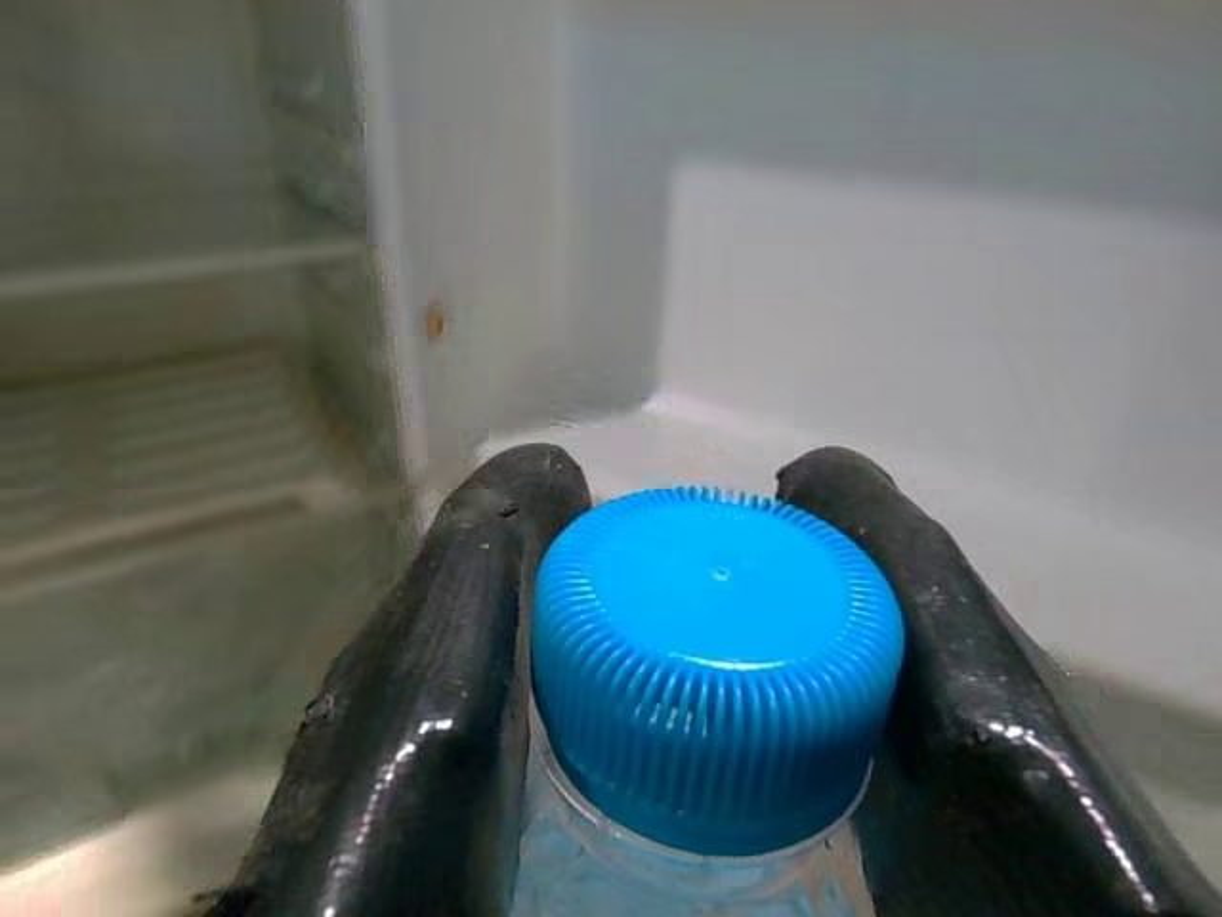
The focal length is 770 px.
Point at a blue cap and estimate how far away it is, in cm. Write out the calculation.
Pixel: (718, 635)
Edges: (534, 635), (887, 706)
Size in pixels = √((887 - 534)² + (706 - 635)²) = 360 px
Real size ≈ 3.0 cm
Distance from the camera = focal length · real size / size in pixels = 770 · 3.0 / 360 = 6.4 cm
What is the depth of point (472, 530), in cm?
7.4
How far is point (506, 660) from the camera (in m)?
0.063
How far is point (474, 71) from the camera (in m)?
0.253
